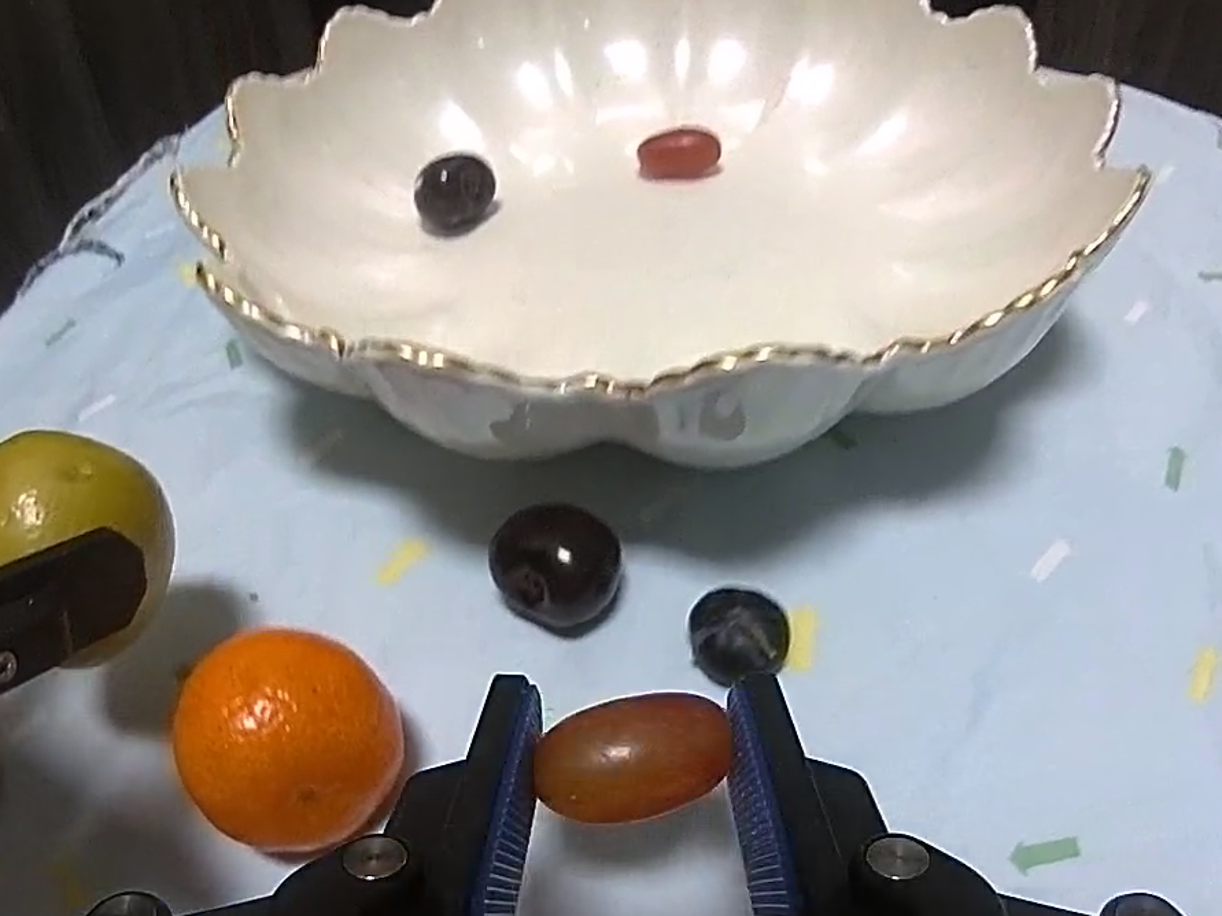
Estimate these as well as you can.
Width-wise, the smaller dark fruit @ (554, 562) comes in at 28 mm.
Of the orange @ (288, 741) and the small reddish-brown oval fruit @ (623, 760), the one with the larger depth is the orange.
The picture puts the smaller dark fruit @ (554, 562) at a depth of 170 mm.
The small reddish-brown oval fruit @ (623, 760) lies at a distance from the bowl @ (912, 196) of about 228 mm.
